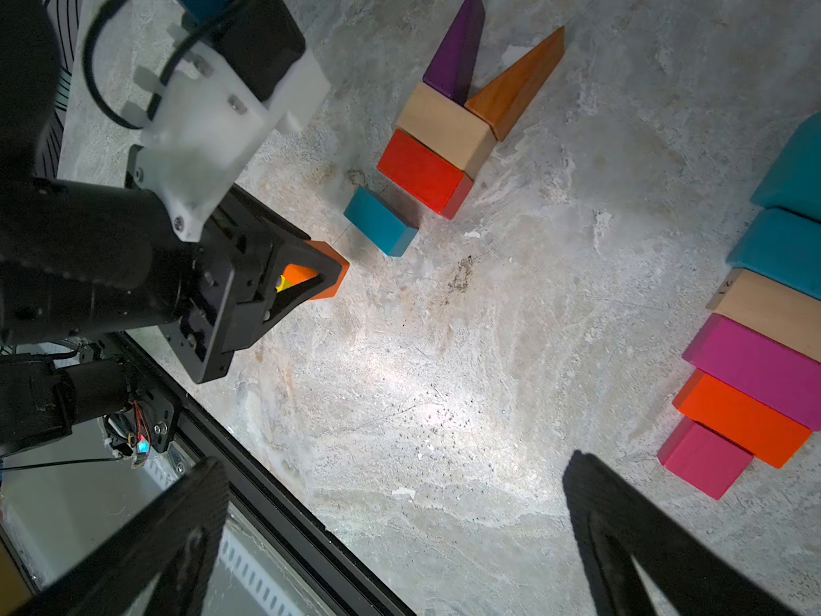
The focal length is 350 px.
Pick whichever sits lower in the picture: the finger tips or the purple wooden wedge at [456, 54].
The finger tips
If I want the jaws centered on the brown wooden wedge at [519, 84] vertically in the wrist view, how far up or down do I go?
Up 10.5 cm
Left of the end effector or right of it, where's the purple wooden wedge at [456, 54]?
Right
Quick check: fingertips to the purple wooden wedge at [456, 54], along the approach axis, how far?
20.8 cm
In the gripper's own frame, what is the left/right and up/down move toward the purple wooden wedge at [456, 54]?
Right 4.1 cm, up 12.3 cm
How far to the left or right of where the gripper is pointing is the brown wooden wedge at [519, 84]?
Right 7.7 cm
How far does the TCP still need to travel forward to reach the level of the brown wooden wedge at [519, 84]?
18.4 cm
